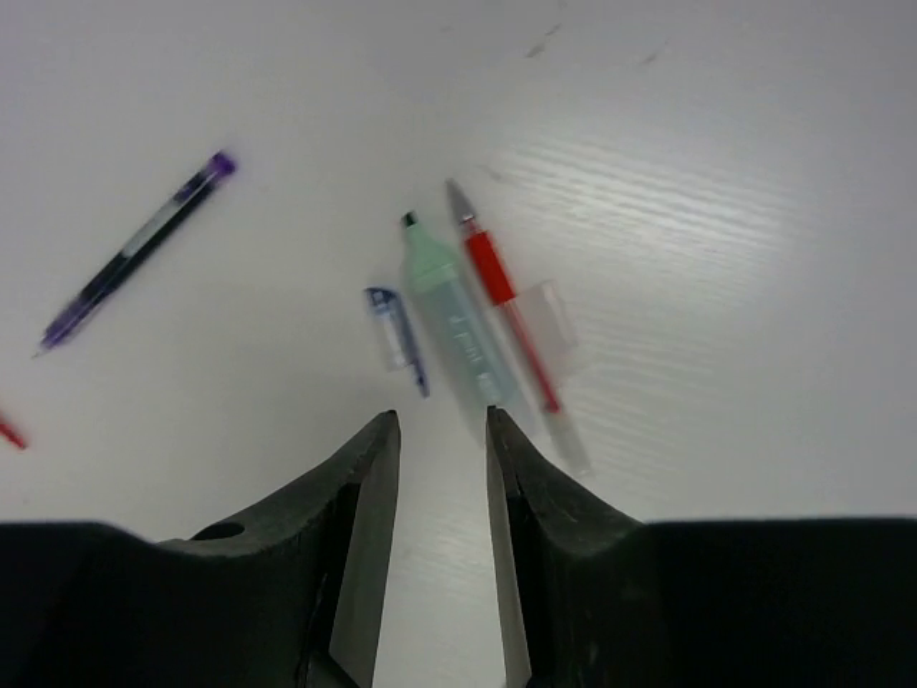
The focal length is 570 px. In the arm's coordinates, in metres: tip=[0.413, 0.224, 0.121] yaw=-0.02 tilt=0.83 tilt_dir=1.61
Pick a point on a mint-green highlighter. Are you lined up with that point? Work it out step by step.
Mint-green highlighter: at (437, 285)
Spot straight below the gripper: (464, 383)
Offset right in the image ≈ -0.010 m
Offset up in the image ≈ 0.041 m
Image right, in the arm's axes = (cos(yaw), sin(yaw)) = (cos(-0.02), sin(-0.02)) = (1.000, -0.020)
Image up, in the arm's axes = (-sin(yaw), cos(yaw)) = (0.020, 1.000)
Move = offset right * image right + offset up * image up = -0.010 * (1.000, -0.020) + 0.041 * (0.020, 1.000) = (-0.009, 0.041) m
Target = tip + move = (0.413, 0.224) + (-0.009, 0.041) = (0.404, 0.265) m
Distance to move = sqrt((-0.009)^2 + 0.041^2) = 0.042 m
Lined up (within 0.02 m)? 0.042 >= 0.02, so no
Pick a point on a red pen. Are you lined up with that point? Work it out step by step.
Red pen: at (482, 250)
Spot straight below the gripper: (464, 383)
Offset right in the image ≈ 0.008 m
Offset up in the image ≈ 0.055 m
Image right, in the arm's axes = (cos(yaw), sin(yaw)) = (cos(-0.02), sin(-0.02)) = (1.000, -0.020)
Image up, in the arm's axes = (-sin(yaw), cos(yaw)) = (0.020, 1.000)
Move = offset right * image right + offset up * image up = 0.008 * (1.000, -0.020) + 0.055 * (0.020, 1.000) = (0.009, 0.055) m
Target = tip + move = (0.413, 0.224) + (0.009, 0.055) = (0.422, 0.279) m
Distance to move = sqrt(0.009^2 + 0.055^2) = 0.056 m
Lined up (within 0.02 m)? 0.056 >= 0.02, so no
